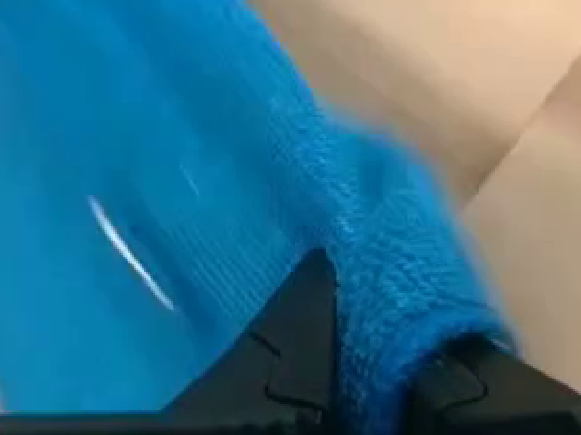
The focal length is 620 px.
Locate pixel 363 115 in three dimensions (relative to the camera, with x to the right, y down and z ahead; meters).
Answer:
(0.019, -0.027, 0.163)

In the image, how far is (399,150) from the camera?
155mm

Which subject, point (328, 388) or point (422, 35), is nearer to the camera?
point (328, 388)

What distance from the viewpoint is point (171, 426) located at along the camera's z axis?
0.035 m

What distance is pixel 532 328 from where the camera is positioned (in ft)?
0.455

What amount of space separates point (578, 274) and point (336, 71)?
7.9 cm

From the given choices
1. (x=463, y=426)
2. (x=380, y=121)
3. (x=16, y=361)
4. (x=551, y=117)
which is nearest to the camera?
(x=463, y=426)

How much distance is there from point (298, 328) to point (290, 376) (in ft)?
0.037

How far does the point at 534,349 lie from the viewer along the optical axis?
13.9cm

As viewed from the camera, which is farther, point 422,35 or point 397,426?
point 422,35

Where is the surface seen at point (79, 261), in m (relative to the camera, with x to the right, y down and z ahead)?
(-0.078, 0.016, 0.233)

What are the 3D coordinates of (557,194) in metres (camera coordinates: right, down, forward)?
(0.058, -0.005, 0.135)

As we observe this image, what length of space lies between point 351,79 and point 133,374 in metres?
0.123

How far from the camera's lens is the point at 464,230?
147 mm

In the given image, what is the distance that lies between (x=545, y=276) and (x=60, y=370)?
182 mm

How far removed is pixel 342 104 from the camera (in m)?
0.167

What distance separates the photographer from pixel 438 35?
15.0 centimetres

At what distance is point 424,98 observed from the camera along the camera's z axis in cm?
15.3

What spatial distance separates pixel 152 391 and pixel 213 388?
15.6 cm

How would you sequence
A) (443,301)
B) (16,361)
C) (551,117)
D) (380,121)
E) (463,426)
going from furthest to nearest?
(16,361) > (380,121) > (551,117) > (443,301) > (463,426)

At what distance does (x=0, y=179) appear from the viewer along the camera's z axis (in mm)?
269

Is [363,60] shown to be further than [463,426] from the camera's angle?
Yes

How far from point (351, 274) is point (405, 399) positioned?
1.02 inches
